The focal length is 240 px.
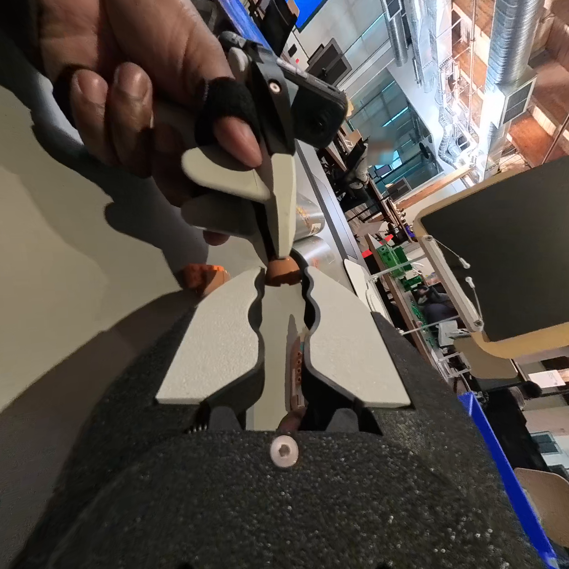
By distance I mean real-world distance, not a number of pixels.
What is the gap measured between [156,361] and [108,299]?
0.086 meters

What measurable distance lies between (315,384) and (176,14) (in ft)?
0.598

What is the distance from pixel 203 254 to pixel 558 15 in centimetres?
458.2

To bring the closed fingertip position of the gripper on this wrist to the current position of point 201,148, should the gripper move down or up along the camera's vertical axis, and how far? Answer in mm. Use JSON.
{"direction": "up", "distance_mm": 62}

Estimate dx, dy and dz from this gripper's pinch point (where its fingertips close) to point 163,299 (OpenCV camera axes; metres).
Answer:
(-0.080, 0.018, 0.014)

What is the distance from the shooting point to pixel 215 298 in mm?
100

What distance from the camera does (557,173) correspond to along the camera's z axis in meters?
0.465

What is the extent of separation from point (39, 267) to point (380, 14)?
7.547 metres

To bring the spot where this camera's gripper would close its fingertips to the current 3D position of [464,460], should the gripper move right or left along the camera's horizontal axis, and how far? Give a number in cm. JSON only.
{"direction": "right", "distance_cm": 4.0}

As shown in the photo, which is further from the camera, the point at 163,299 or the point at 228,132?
the point at 163,299

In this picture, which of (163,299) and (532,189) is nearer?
(163,299)

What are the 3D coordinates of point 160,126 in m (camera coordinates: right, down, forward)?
(-0.072, -0.092, 0.139)

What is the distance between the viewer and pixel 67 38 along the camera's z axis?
0.391 ft

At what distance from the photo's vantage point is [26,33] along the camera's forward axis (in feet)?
0.401

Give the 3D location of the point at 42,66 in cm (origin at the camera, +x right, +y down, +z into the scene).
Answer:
(-13.4, -12.1, 13.2)

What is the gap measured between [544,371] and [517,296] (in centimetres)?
676.8

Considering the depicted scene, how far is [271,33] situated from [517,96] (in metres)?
3.359

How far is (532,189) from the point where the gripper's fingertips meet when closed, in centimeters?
61.4

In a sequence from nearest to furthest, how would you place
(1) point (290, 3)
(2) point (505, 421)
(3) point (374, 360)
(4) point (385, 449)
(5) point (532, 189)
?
(4) point (385, 449) → (3) point (374, 360) → (5) point (532, 189) → (2) point (505, 421) → (1) point (290, 3)

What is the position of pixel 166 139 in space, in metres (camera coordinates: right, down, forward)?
(-0.069, -0.085, 0.140)

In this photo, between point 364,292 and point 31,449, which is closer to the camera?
point 31,449

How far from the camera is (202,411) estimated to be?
2.46 inches

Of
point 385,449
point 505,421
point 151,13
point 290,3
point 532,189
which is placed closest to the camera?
point 385,449

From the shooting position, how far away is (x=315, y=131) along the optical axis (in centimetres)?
21.3

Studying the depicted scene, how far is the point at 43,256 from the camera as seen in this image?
0.119 m

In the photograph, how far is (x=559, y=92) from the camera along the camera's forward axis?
3057 mm

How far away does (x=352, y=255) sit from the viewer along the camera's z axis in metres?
0.599
